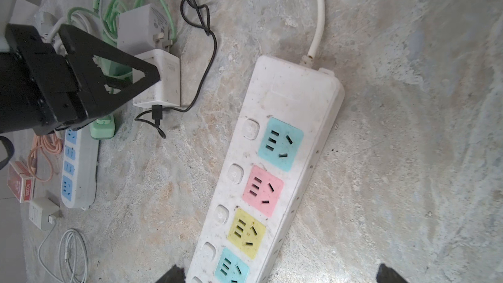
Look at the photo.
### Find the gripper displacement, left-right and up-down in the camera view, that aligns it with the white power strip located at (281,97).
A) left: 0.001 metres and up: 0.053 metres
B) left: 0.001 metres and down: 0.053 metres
A) left: 0.001 metres and up: 0.053 metres

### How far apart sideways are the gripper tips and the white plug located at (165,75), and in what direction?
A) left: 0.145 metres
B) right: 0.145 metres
A) left: 0.145 metres

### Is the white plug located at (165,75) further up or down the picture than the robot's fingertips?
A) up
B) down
A) up

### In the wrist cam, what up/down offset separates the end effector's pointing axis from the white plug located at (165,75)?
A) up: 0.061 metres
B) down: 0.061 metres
A) up: 0.061 metres

